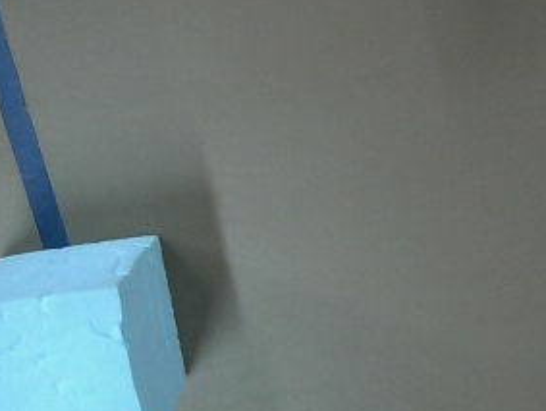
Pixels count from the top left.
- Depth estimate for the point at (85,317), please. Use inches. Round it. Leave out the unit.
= 11
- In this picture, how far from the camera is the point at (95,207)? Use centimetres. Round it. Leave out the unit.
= 34
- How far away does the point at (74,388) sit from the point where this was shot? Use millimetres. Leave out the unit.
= 292
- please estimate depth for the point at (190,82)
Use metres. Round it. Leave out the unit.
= 0.32
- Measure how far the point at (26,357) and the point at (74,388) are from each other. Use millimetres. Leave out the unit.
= 18
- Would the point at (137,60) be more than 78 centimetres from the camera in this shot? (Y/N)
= N.
